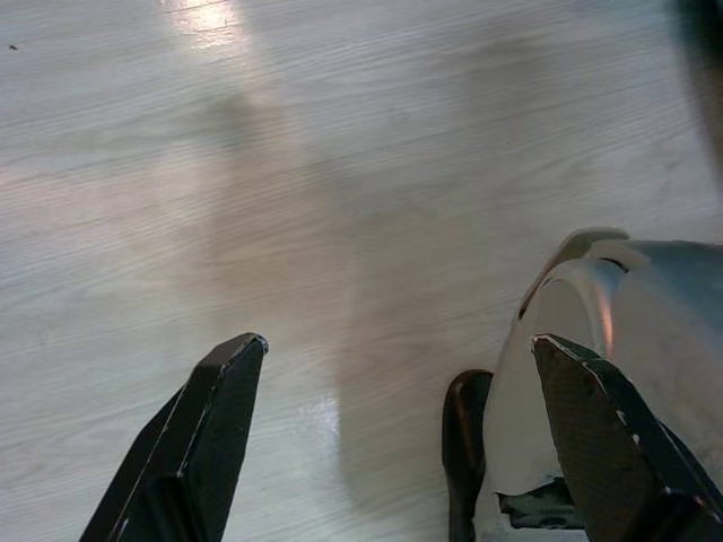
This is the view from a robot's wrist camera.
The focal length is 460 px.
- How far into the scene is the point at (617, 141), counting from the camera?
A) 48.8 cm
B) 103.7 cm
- A)
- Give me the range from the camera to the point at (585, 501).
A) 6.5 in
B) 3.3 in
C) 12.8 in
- B)
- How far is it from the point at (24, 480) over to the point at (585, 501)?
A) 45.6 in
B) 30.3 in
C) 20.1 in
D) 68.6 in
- C)
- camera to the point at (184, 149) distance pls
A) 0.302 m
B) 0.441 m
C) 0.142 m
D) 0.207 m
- B)
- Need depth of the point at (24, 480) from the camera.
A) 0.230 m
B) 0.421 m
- B)
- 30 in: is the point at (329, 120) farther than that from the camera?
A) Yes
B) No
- B)
